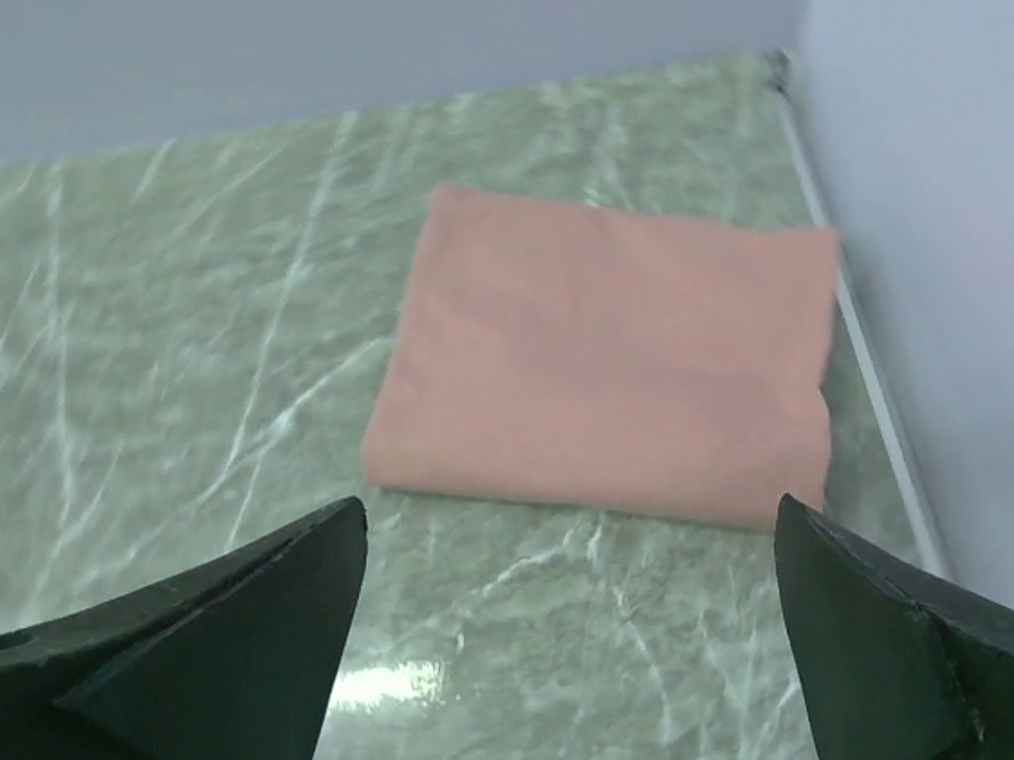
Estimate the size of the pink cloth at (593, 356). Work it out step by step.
Actual size ≈ 25.8 cm
Edge pixels: (397, 334), (820, 383)
Apparent size = √((820 − 397)² + (383 − 334)²) = 426 px
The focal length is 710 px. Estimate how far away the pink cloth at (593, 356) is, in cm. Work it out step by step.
Distance = focal length × actual size ÷ apparent size = 710 × 25.8 ÷ 426 = 43.0 cm
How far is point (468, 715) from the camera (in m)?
0.376
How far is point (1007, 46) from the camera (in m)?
0.303
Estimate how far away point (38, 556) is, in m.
0.428
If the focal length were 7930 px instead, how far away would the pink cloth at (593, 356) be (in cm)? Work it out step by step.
Distance = focal length × actual size ÷ apparent size = 7930 × 25.8 ÷ 426 = 480.3 cm
